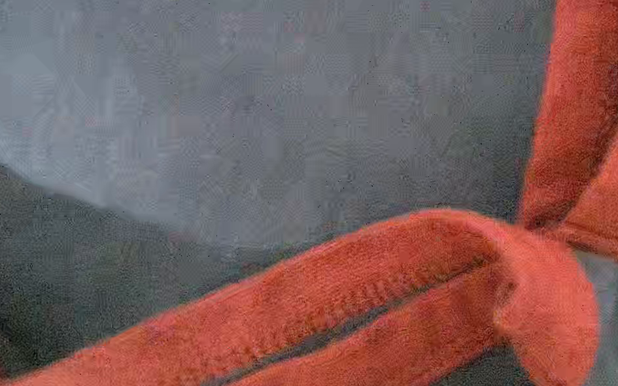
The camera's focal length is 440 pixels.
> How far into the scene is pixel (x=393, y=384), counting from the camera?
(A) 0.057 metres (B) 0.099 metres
B
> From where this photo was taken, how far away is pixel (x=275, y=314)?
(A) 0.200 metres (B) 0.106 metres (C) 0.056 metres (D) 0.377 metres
B
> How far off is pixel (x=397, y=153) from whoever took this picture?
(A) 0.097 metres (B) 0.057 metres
A
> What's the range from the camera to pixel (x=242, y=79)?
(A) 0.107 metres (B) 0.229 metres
A
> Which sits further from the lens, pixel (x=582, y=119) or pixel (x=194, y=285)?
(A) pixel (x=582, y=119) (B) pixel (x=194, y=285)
B
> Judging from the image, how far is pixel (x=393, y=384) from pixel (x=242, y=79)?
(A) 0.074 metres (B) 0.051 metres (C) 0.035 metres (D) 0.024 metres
A
